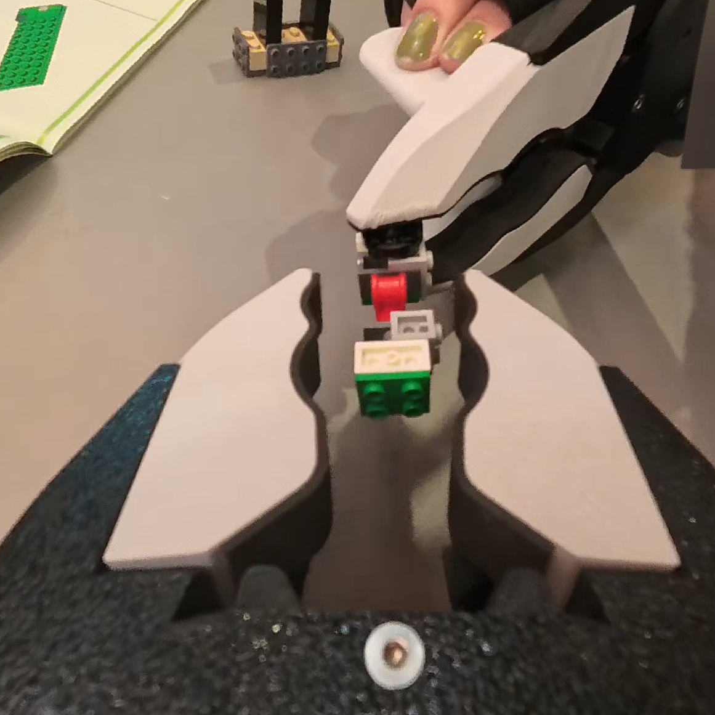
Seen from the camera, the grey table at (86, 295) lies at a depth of 172 mm.
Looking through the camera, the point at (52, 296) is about 170 mm away.
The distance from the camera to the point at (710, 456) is 185 mm.
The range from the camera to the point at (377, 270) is 123 mm.
